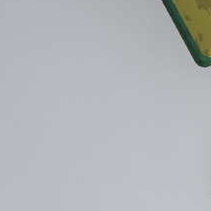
[request] Would you say the point at <208, 61> sits under 20 cm away from the camera? (yes/no)
[reply] Yes
[request] what's the real distance the point at <72, 102> to the point at <191, 70>
Answer in a sentence.
[reply] The 3D distance between the point at <72, 102> and the point at <191, 70> comes to 3.7 cm.
[request] Please determine how far apart the point at <65, 13> and the point at <113, 135> are. Answer in a sentence.
[reply] The estimated distance from the point at <113, 135> to the point at <65, 13> is 4.2 cm.
[request] More than 7.2 cm between the camera and the point at <65, 13>? (yes/no)
[reply] Yes
[request] How far from the camera would you say the point at <81, 148> is? Answer in a sentence.
[reply] The point at <81, 148> lies at roughly 10.7 cm from the camera.
